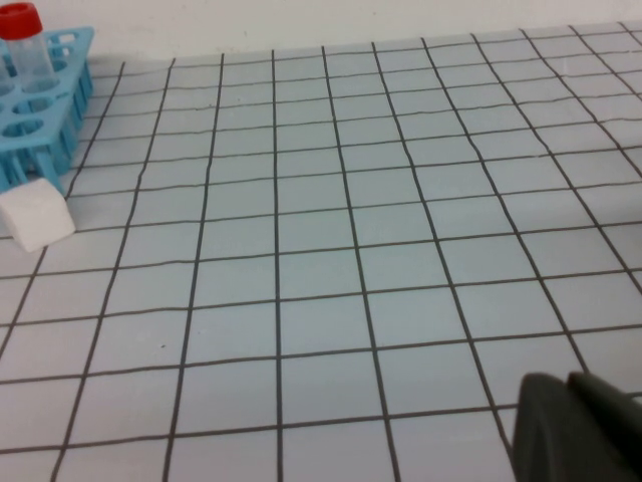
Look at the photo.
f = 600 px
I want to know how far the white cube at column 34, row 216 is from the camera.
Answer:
13.6 in.
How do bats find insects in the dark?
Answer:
Many bats use echolocation, listening for the echoes of their own calls.
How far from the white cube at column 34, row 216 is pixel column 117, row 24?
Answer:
9.6 in.
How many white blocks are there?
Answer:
One
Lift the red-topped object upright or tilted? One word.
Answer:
Upright
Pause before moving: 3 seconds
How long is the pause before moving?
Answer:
3 seconds
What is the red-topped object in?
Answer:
A blue rack
